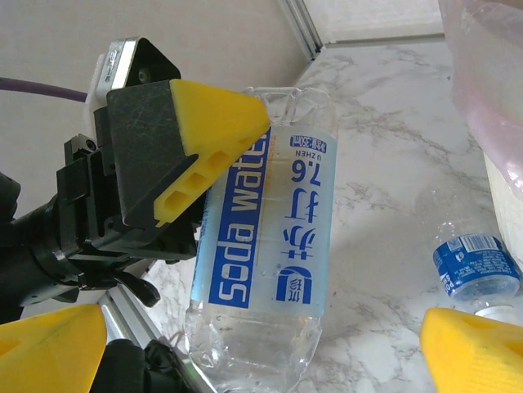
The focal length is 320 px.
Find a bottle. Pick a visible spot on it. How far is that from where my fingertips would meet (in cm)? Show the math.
Where the fingertips would meet: at (263, 323), depth ≈ 9.3 cm
Bottle: at (253, 327), depth ≈ 12.2 cm
Ahead = object depth − fingertip depth = 12.2 − 9.3 = 2.9 cm
Right of the fingertips ≈ -0.3 cm
Down from the fingertips ≈ 1.3 cm
Straight-line distance = √(ahead² + right² + down²) = √(2.9² + (-0.3)² + 1.3²) = 3.2 cm
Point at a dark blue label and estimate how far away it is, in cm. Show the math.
Pixel: (467, 258)
Opposite edges: (468, 235), (478, 278)
Apparent size = √((478 − 468)² + (278 − 235)²) = 44 px
Actual size ≈ 4.2 cm
Distance from the camera = focal length × actual size / apparent size = 320 × 4.2 / 44 = 30.5 cm
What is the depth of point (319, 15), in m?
0.758
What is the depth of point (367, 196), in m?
0.479
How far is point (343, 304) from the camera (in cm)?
40.7
